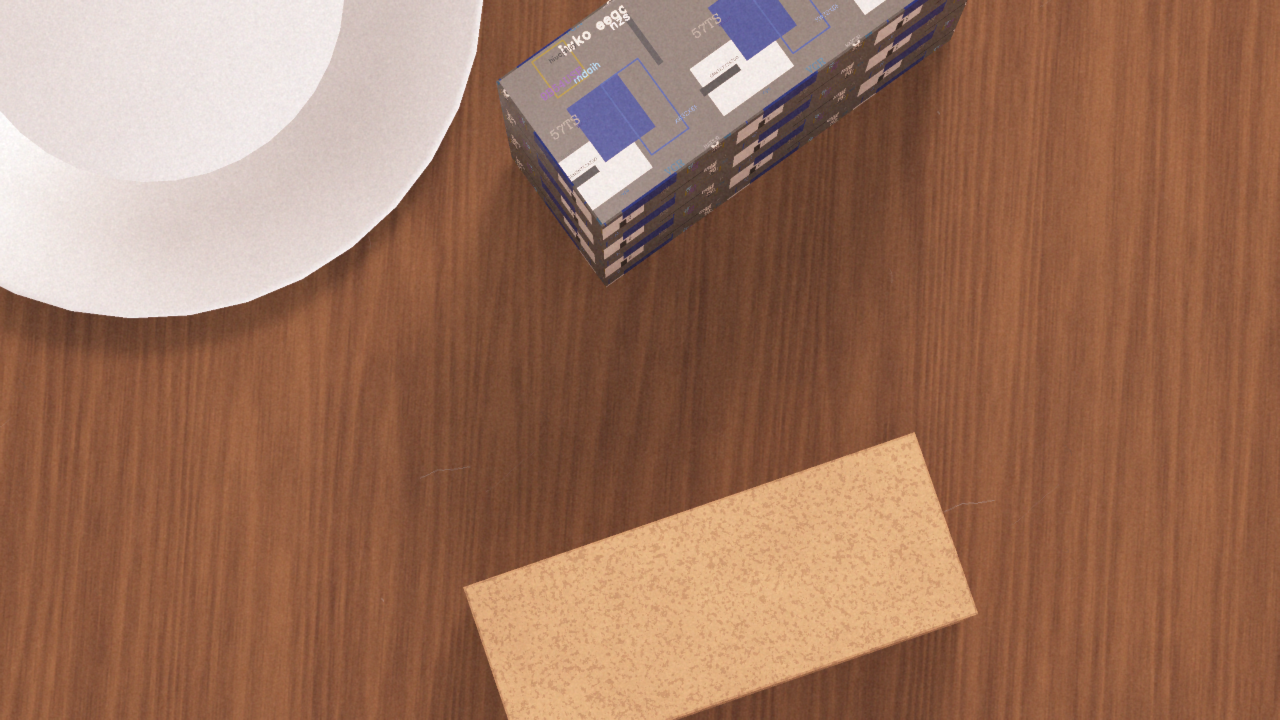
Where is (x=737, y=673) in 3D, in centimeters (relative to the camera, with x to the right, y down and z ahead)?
(3.7, 11.8, 165.8)

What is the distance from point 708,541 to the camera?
1663mm

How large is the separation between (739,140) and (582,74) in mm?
69

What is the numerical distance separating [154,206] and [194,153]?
0.027 metres

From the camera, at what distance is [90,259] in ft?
5.756

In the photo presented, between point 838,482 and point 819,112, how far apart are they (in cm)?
14.6

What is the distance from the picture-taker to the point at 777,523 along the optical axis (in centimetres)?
166.3

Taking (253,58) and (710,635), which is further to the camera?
(253,58)

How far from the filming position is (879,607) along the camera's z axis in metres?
1.661

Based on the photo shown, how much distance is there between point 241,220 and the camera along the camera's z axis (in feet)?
5.775

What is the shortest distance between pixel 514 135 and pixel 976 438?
0.234 meters

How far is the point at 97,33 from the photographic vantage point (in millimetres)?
1775

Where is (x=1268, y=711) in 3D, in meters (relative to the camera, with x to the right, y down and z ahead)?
(0.250, 0.140, 1.754)

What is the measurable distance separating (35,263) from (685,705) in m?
0.321

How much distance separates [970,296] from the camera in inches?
69.65

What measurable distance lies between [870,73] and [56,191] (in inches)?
13.08

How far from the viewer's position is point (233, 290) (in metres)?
1.747

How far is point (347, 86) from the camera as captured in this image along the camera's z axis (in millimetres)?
1769

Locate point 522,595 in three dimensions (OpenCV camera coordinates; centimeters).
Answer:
(-4.4, 8.9, 166.1)

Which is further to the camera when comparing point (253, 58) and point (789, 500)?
point (253, 58)
